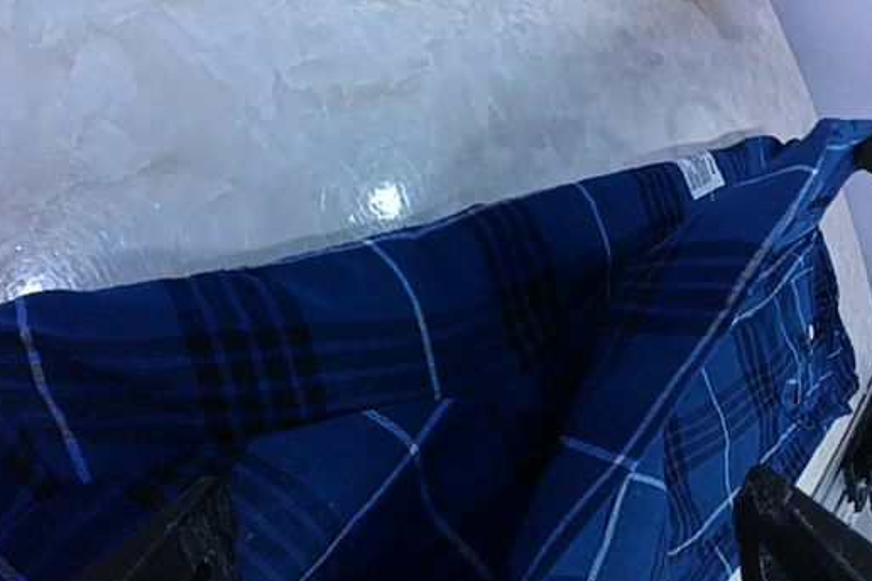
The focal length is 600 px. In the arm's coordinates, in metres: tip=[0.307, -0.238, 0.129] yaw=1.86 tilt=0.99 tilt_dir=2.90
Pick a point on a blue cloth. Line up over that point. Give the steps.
Blue cloth: pixel (443, 385)
Spot straight below the gripper: (317, 477)
Gap right in the image ≈ 0.053 m
Gap up in the image ≈ 0.029 m
Image right, in the arm's axes = (cos(yaw), sin(yaw)) = (cos(1.86), sin(1.86)) = (-0.285, 0.958)
Image up, in the arm's axes = (-sin(yaw), cos(yaw)) = (-0.958, -0.285)
Move = gap right × image right + gap up × image up = 0.053 × (-0.285, 0.958) + 0.029 × (-0.958, -0.285) = (-0.043, 0.043) m
New position = tip + move = (0.307, -0.238) + (-0.043, 0.043) = (0.264, -0.195) m
Distance to move = √((-0.043)² + 0.043²) = 0.061 m
Lined up to begin with (within 0.02 m)? 0.061 ≥ 0.02, so no
